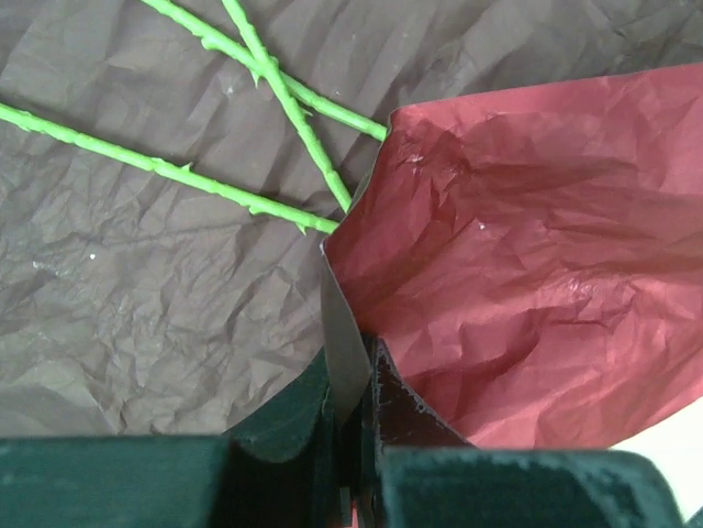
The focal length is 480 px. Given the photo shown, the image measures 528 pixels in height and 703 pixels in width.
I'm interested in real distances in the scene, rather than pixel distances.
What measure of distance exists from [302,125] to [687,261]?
0.466 ft

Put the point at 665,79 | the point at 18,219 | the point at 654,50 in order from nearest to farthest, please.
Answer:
the point at 665,79, the point at 654,50, the point at 18,219

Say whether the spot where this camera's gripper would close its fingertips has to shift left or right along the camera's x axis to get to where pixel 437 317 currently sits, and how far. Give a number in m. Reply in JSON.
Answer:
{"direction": "right", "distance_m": 0.028}

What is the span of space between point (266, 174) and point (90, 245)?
2.83 inches

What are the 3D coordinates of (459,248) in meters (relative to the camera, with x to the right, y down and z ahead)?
(0.038, -0.006, 0.166)

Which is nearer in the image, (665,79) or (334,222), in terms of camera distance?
(665,79)

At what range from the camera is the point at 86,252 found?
7.26 inches

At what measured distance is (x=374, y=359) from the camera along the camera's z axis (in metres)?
0.115

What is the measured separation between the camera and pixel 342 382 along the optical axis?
99 millimetres

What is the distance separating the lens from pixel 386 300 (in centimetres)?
15.8

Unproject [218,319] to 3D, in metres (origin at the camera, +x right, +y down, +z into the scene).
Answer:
(-0.053, 0.022, 0.192)

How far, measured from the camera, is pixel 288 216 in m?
0.178

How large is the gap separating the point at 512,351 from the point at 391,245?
6.3 centimetres

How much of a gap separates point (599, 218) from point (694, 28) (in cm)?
7.5

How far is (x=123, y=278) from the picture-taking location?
0.614 ft

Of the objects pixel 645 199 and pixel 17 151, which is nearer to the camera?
pixel 645 199

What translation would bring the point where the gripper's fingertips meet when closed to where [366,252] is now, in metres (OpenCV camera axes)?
(0.002, -0.029, 0.002)

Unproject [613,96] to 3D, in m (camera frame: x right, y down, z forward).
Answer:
(0.075, -0.048, 0.130)

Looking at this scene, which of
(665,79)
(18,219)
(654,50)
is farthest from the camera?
(18,219)

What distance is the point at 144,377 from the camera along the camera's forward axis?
19.7 centimetres

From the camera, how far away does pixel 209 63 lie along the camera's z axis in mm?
163

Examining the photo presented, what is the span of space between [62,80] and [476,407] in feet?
0.600

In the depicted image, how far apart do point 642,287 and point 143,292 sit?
0.615ft

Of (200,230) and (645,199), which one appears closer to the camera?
(645,199)

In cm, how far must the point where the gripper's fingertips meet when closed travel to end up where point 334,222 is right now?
5.3

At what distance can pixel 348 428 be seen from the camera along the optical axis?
0.085 meters

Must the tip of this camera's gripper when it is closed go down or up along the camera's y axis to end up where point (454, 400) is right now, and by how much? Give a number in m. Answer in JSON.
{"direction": "down", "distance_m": 0.024}
